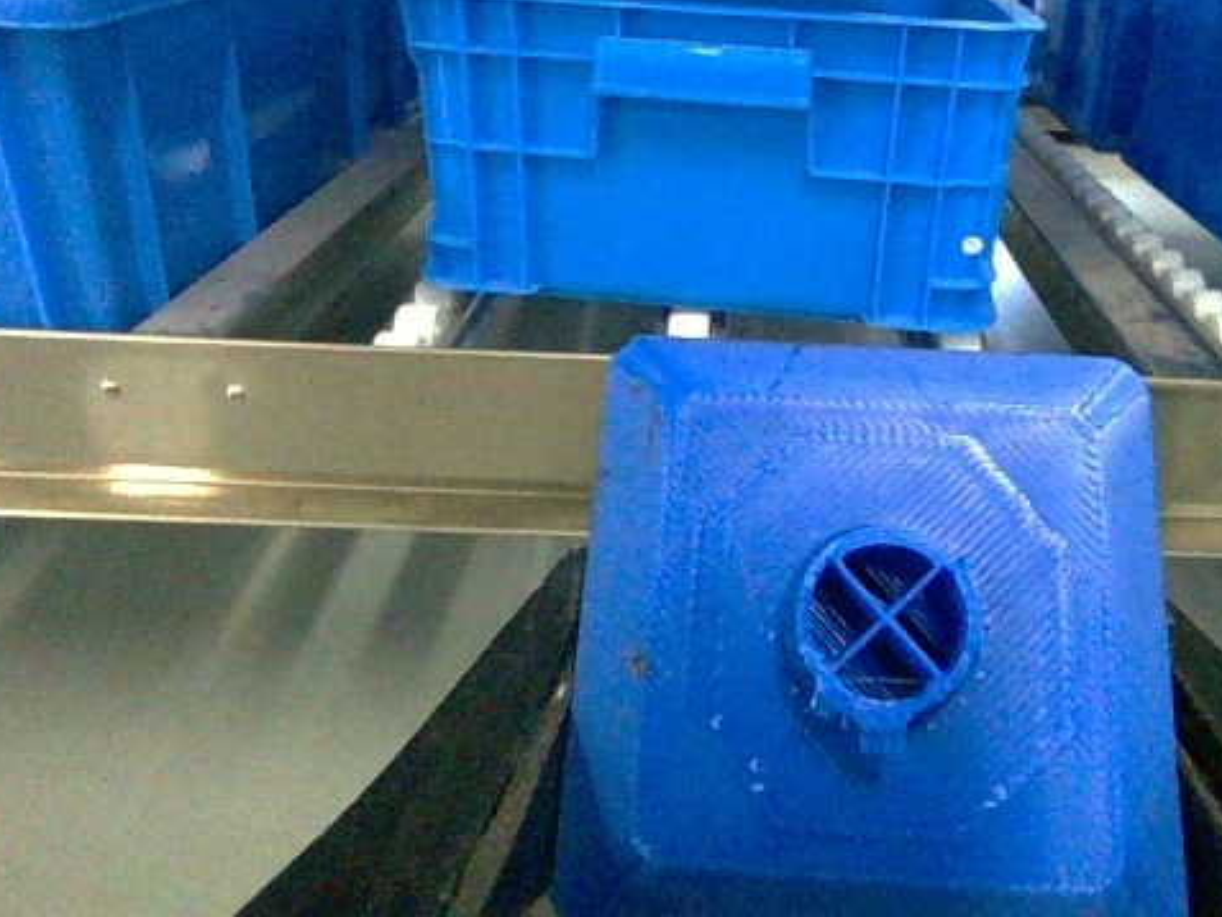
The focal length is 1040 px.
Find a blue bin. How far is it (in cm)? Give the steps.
Position in the image: (677, 124)
Opposite edges: (424, 99), (1008, 150)
Apparent span = sqrt((1008 - 424)**2 + (150 - 99)**2) = 586 px
Physical span ~ 29.2 cm
Distance = focal length * physical span / apparent span = 1040 * 29.2 / 586 = 51.8 cm
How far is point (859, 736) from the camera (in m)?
0.067
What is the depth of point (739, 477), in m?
0.073
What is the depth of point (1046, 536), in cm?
7.2
